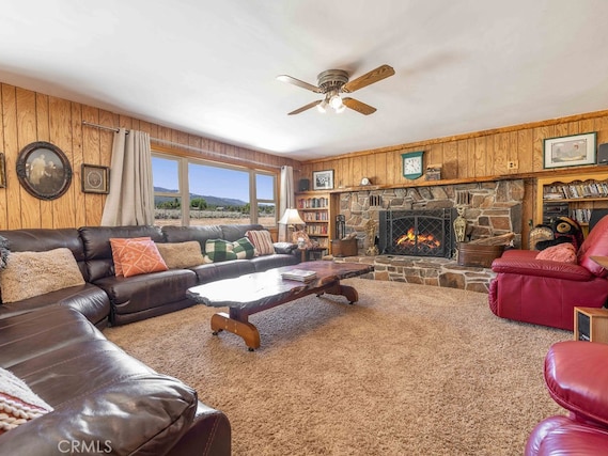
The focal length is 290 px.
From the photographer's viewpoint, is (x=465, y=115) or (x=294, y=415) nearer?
(x=294, y=415)

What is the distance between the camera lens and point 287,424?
1314mm

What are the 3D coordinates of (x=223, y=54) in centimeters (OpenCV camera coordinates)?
(-62, -134, 218)

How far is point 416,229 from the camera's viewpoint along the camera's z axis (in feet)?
15.6

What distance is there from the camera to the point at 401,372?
176 centimetres

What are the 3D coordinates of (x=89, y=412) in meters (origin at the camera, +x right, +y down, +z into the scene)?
(-0.40, 0.35, 0.51)

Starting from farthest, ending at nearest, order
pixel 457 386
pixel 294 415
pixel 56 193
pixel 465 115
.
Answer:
pixel 465 115 → pixel 56 193 → pixel 457 386 → pixel 294 415

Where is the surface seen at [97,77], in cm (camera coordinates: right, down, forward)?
(-184, -134, 245)

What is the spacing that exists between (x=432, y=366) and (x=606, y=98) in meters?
3.56

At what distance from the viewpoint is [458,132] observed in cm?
436

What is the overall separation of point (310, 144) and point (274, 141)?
64 centimetres

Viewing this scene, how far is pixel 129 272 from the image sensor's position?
2.72 meters

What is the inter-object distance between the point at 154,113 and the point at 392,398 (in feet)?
12.0

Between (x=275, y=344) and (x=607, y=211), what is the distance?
3853 millimetres

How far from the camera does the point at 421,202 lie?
472 centimetres

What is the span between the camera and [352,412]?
1.40 meters

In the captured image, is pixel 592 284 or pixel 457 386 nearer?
pixel 457 386

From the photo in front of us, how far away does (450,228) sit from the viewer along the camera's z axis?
4491 millimetres

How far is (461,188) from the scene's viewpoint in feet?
14.5

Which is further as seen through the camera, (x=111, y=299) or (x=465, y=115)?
(x=465, y=115)

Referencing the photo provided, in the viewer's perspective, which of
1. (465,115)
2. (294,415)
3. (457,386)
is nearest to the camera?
(294,415)

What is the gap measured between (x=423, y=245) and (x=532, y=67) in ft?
9.05

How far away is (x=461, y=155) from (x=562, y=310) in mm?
2782
